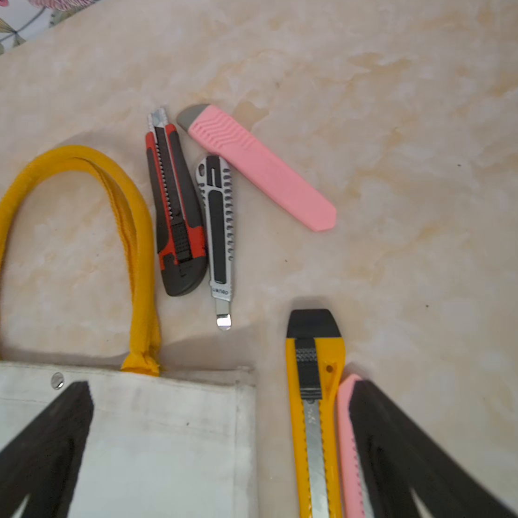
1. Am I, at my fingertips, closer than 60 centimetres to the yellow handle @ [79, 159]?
Yes
